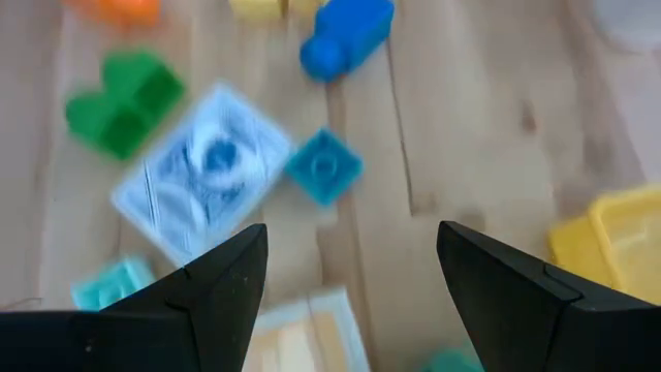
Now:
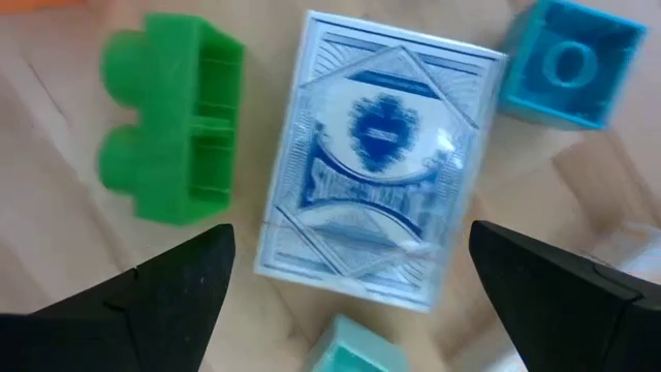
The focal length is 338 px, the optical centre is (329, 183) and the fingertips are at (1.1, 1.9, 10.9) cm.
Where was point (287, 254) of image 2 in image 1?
[134, 201]
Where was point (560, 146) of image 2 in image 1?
[323, 220]
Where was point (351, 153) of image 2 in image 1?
[199, 161]
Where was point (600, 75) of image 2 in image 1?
[338, 172]
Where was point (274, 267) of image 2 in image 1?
[123, 206]
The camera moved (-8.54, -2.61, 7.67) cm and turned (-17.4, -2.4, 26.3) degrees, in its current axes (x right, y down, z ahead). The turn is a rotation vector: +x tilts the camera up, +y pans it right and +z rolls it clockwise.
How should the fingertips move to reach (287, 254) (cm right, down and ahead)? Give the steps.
In image 1: (134, 201)
Lens distortion: small
Without the rotation = (134, 201) rotated by (17.4, 2.4, -26.3) degrees = (158, 182)
Disparity in x = 158 - 287 = -129 px
Pixels from centre = 158 - 329 = -171 px
Depth = (focal length × move right - pixels from centre × move ahead) / disparity = (338 × (-8.54) - (-171) × 7.67) / (-129) = (-2886.52 - (-1311.57)) / (-129) = -1574.95 / (-129) = 12.2 cm
Right of the camera = (x - centre x) × depth / focal length = (287 - 329) × 12.2 / 338 = -1.5 cm
Down from the camera = (y - centre y) × depth / focal length = (254 - 183) × 12.2 / 338 = 2.6 cm
From the fingertips = (right, down, depth) - fingertips = (-1.5, 2.6, 12.2) - (1.1, 1.9, 10.9) = (-2.6, 0.7, 1.3) cm
If I closed now, would that point be between the fingertips? maybe
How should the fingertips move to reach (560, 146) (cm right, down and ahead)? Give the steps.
In image 1: (323, 220)
Lens distortion: small
Without the rotation = (323, 220) rotated by (17.4, 2.4, -26.3) degrees = (330, 116)
Disparity in x = 330 - 560 = -230 px
Pixels from centre = 330 - 329 = 1 px
Depth = (focal length × move right - pixels from centre × move ahead) / disparity = (338 × (-8.54) - 1 × 7.67) / (-230) = (-2886.52 - 7.67) / (-230) = -2894.19 / (-230) = 12.6 cm
Right of the camera = (x - centre x) × depth / focal length = (560 - 329) × 12.6 / 338 = 8.6 cm
Down from the camera = (y - centre y) × depth / focal length = (146 - 183) × 12.6 / 338 = -1.4 cm
From the fingertips = (right, down, depth) - fingertips = (8.6, -1.4, 12.6) - (1.1, 1.9, 10.9) = (7.5, -3.3, 1.7) cm
If I closed now, would that point be between the fingertips? no
